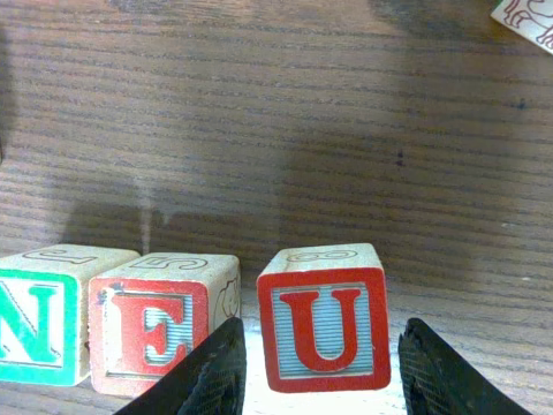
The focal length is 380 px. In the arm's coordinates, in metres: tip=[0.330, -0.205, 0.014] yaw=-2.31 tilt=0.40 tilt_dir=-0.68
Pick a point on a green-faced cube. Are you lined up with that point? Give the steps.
Green-faced cube: pixel (25, 287)
Spot straight below the gripper: (315, 340)
Offset right in the image ~ -0.072 m
Offset up in the image ~ 0.015 m
Image right, in the arm's axes = (cos(yaw), sin(yaw)) = (cos(-2.31), sin(-2.31)) = (-0.674, -0.739)
Image up, in the arm's axes = (-sin(yaw), cos(yaw)) = (0.739, -0.674)
Move = offset right * image right + offset up * image up = -0.072 * (-0.674, -0.739) + 0.015 * (0.739, -0.674) = (0.060, 0.043) m
New position = tip + move = (0.330, -0.205) + (0.060, 0.043) = (0.390, -0.162) m
Distance to move = sqrt(0.060**2 + 0.043**2) = 0.074 m
Lined up (within 0.02 m)? 0.074 >= 0.02, so no
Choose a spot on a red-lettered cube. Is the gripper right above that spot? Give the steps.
Red-lettered cube: pixel (320, 281)
Spot straight below the gripper: (315, 340)
Offset right in the image ~ 0.002 m
Offset up in the image ~ 0.018 m
Image right, in the arm's axes = (cos(yaw), sin(yaw)) = (cos(-2.31), sin(-2.31)) = (-0.674, -0.739)
Image up, in the arm's axes = (-sin(yaw), cos(yaw)) = (0.739, -0.674)
Move = offset right * image right + offset up * image up = 0.002 * (-0.674, -0.739) + 0.018 * (0.739, -0.674) = (0.012, -0.014) m
New position = tip + move = (0.330, -0.205) + (0.012, -0.014) = (0.342, -0.219) m
Distance to move = sqrt(0.012**2 + (-0.014)**2) = 0.018 m
Lined up (within 0.02 m)? 0.018 < 0.02, so yes
